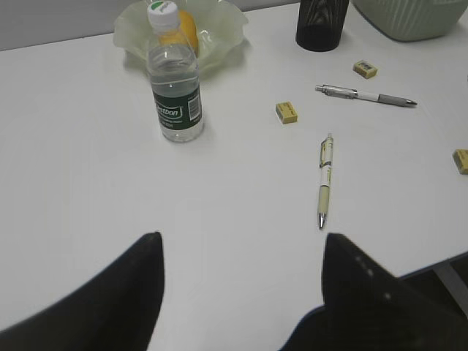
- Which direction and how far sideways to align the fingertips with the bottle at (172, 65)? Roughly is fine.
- Left: 0.07 m
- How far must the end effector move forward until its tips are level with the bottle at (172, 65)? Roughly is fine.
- 0.31 m
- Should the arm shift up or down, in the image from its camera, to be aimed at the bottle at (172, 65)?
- Up
